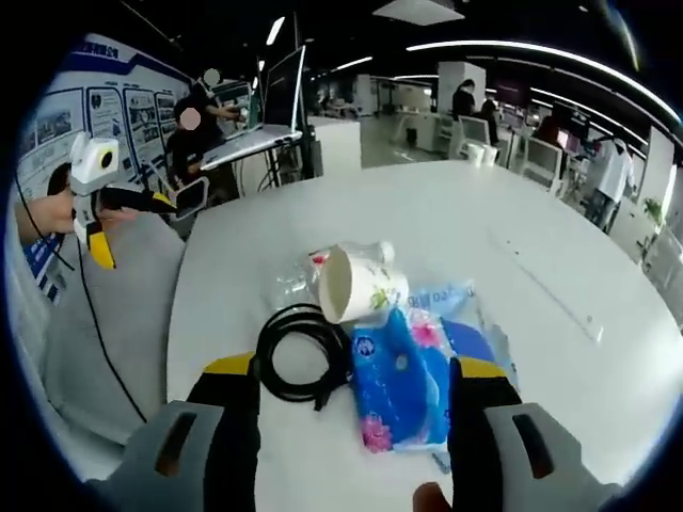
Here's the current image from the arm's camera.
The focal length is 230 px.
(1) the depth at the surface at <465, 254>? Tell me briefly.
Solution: The distance between the lens and the surface at <465, 254> is 35.0 centimetres.
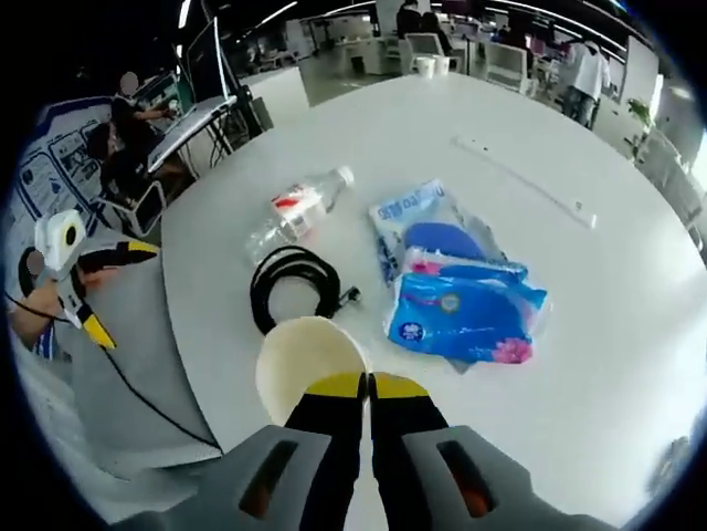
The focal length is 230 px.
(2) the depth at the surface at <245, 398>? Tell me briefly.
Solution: The distance between the lens and the surface at <245, 398> is 20.1 centimetres.
